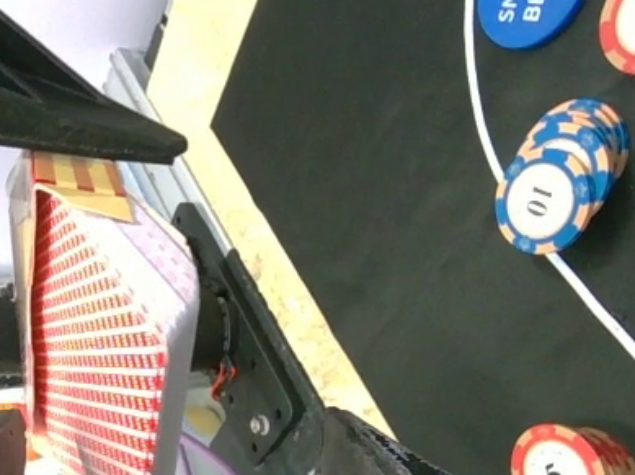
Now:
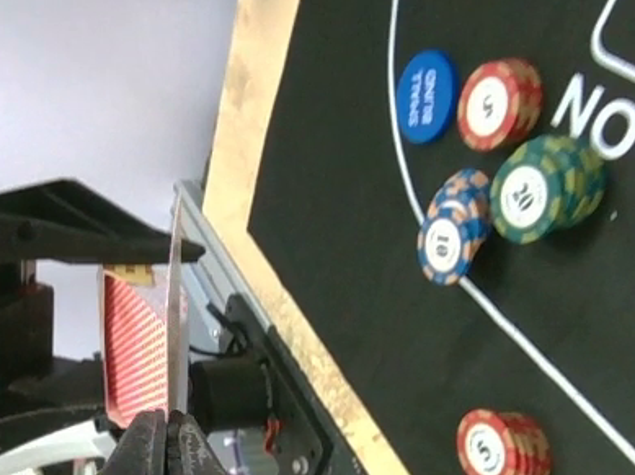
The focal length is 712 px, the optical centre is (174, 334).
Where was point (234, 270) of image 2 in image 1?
[185, 172]
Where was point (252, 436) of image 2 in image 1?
[200, 379]
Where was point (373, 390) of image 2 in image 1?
[373, 355]
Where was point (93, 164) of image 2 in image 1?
[14, 12]
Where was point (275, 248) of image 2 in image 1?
[249, 155]
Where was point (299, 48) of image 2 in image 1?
out of view
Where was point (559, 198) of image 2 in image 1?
out of view
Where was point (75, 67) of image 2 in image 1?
out of view
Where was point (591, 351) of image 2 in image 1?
out of view
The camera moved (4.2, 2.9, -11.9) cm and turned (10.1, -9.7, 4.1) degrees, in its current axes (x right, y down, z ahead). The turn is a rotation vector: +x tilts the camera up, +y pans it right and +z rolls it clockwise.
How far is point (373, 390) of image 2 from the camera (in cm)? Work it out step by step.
Same point in image 1: (373, 355)
Lens distortion: small
Without the rotation = (373, 355) rotated by (-10.1, 9.7, -4.1) degrees = (522, 468)
Shift in x = 522 − 373 = 149 px
Pixels from centre = 522 − 174 = 348 px
Depth = (focal length × move right − pixels from centre × move ahead) / shift = (712 × 4.2 − 348 × (-11.9)) / 149 = (2990.4 − (-4141.2)) / 149 = 7131.6 / 149 = 47.9 cm
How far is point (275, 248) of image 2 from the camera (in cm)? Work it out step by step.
Same point in image 1: (249, 155)
Lens distortion: small
Without the rotation = (249, 155) rotated by (-10.1, 9.7, -4.1) degrees = (362, 272)
Shift in x = 362 − 275 = 87 px
Pixels from centre = 362 − 174 = 188 px
Depth = (focal length × move right − pixels from centre × move ahead) / shift = (712 × 4.2 − 188 × (-11.9)) / 87 = (2990.4 − (-2237.2)) / 87 = 5227.6 / 87 = 60.1 cm
